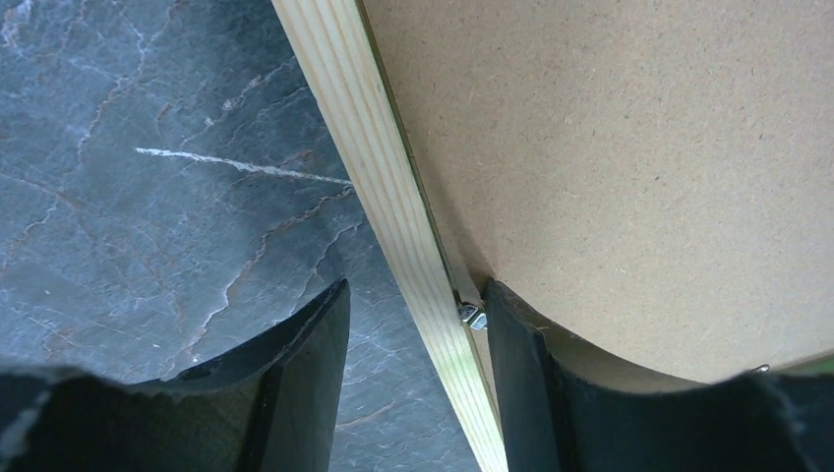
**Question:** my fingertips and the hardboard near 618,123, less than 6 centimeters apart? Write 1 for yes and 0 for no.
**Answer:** 0

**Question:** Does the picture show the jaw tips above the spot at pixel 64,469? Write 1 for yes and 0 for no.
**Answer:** 1

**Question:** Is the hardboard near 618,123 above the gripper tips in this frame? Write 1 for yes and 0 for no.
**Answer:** 1

